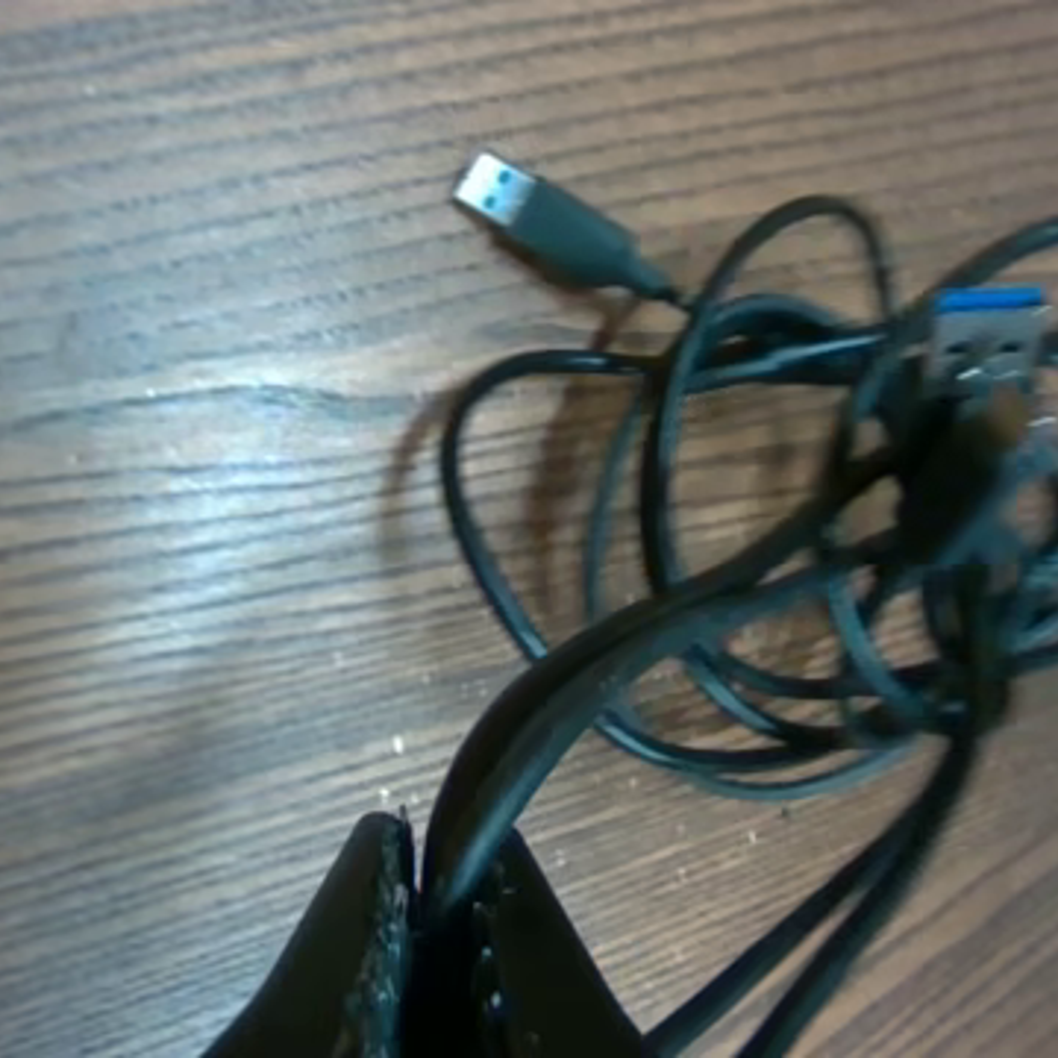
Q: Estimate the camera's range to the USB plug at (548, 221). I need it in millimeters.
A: 216 mm
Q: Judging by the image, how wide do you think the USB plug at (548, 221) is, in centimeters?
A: 2 cm
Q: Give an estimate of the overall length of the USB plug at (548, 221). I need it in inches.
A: 2 in
